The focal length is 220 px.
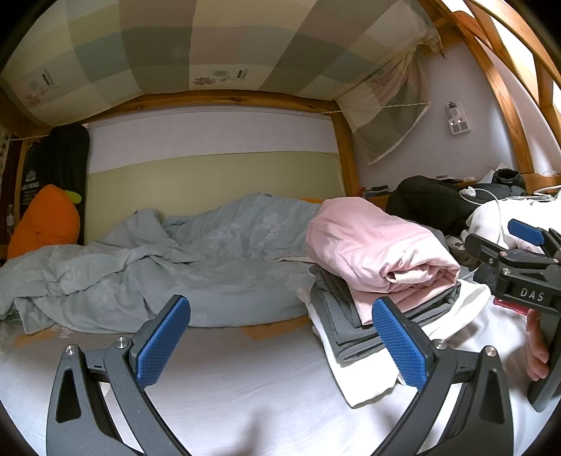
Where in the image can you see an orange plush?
(46, 220)

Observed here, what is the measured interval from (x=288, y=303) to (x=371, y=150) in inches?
37.47

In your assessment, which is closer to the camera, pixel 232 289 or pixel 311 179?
pixel 232 289

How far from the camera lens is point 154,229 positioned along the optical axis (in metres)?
0.711

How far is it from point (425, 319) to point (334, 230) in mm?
143

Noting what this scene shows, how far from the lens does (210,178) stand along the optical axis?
95.2 cm

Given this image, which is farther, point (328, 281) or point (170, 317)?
point (328, 281)

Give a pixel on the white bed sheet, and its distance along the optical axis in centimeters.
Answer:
(217, 378), 22.4 centimeters

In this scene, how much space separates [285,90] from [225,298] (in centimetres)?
104.4

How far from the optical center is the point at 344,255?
19.8cm

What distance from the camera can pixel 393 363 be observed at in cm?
16.1

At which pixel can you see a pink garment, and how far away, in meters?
(371, 245), 0.200 meters

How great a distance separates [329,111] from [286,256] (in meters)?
1.054

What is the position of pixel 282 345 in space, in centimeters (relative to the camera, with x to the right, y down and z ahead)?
(0.4, 16.8, 29.7)

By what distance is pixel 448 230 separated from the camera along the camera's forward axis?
48.1 cm

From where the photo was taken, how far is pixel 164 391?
0.610ft

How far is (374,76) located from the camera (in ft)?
2.653

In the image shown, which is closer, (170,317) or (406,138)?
(170,317)

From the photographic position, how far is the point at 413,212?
2.046ft

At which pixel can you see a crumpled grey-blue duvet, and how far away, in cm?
(147, 266), 45.1 cm

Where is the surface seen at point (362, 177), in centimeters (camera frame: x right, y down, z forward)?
(48.6, -33.5, 117.7)
